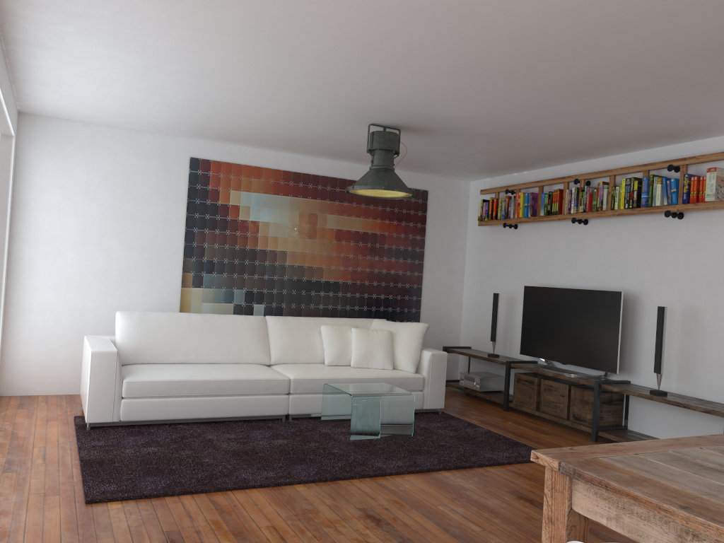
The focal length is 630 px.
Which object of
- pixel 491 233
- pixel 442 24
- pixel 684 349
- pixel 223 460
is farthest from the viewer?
pixel 491 233

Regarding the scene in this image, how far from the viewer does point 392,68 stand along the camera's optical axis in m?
3.76

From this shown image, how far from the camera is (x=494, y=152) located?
591cm

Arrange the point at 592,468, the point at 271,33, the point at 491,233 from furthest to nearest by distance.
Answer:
1. the point at 491,233
2. the point at 271,33
3. the point at 592,468

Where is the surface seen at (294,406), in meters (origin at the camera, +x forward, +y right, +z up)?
(5.19, -0.56, -1.12)

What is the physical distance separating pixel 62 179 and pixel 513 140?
404 centimetres

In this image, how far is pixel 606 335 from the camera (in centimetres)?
542

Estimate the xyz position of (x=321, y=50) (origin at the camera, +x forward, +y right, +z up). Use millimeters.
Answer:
(3526, -229, 1243)

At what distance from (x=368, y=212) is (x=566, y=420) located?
3033 millimetres

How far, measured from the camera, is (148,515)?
3.11m

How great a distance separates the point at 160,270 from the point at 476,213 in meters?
3.69

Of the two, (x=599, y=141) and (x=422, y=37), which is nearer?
(x=422, y=37)

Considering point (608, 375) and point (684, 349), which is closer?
point (684, 349)

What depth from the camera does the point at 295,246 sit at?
669 centimetres

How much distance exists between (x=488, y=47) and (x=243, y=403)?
3.23 m

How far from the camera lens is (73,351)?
18.9 ft

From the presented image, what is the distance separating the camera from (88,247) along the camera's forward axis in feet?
19.0

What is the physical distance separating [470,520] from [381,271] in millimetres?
4069

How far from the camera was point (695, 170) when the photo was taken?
196 inches

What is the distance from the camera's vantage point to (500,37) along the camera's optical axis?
3182 millimetres

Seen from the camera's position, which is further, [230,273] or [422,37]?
[230,273]

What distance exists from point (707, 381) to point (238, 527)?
12.1 ft

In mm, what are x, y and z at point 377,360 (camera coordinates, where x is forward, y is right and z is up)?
(5769, 140, -816)
